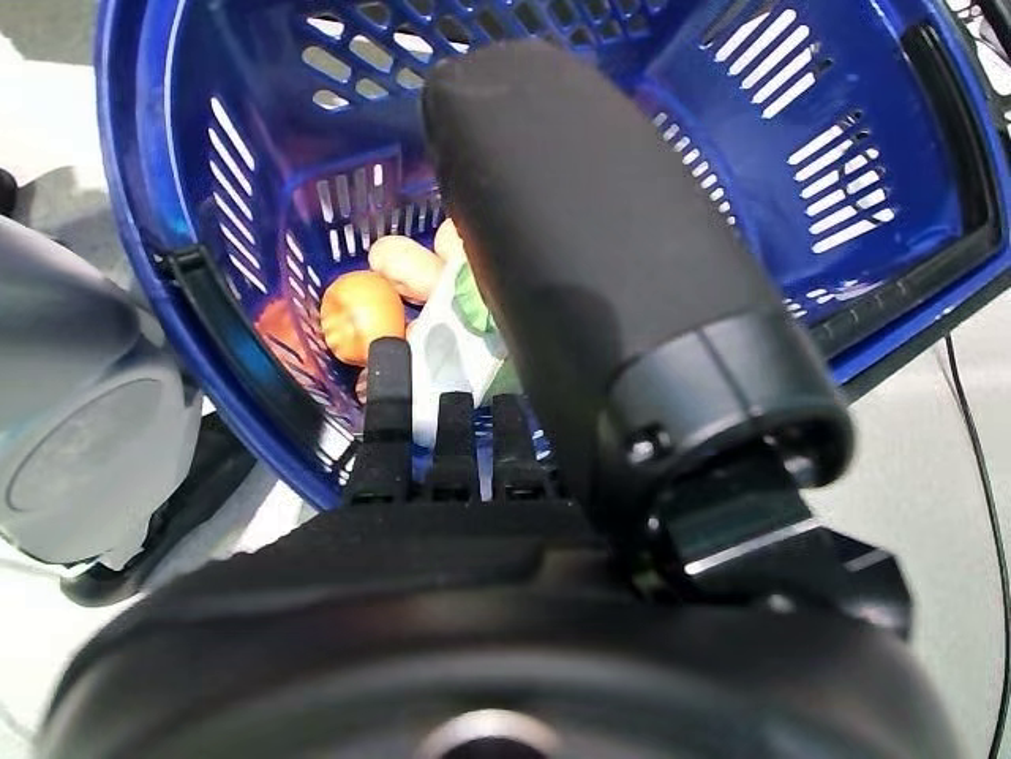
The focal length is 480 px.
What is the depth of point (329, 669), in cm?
4.6
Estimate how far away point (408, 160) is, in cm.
38.7
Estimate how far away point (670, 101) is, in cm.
43.0
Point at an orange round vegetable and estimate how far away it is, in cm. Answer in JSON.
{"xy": [364, 309], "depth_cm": 40.0}
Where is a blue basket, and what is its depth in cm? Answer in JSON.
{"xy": [833, 125], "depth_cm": 34.9}
